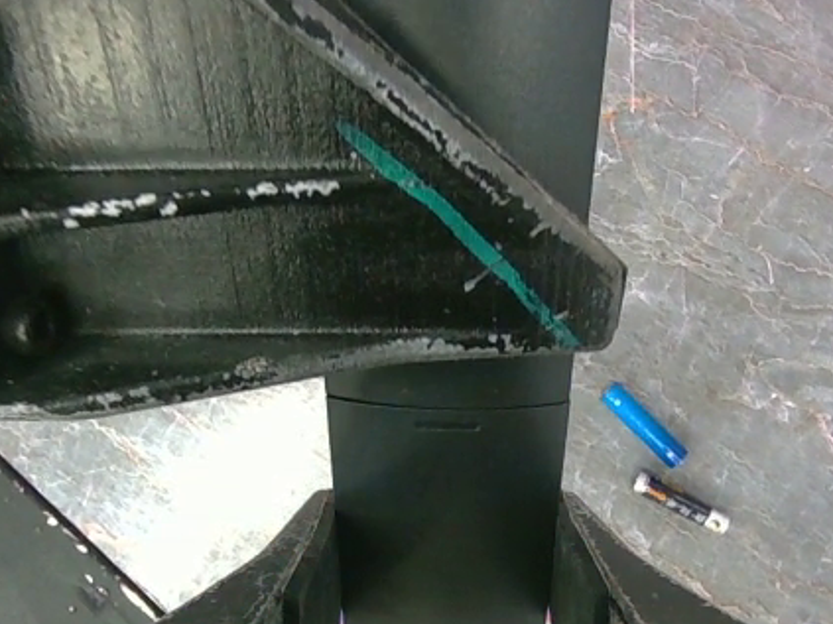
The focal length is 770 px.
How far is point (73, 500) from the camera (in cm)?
35.0
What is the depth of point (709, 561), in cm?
32.7
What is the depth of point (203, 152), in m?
0.08
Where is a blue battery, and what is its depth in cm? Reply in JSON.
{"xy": [621, 402], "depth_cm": 32.3}
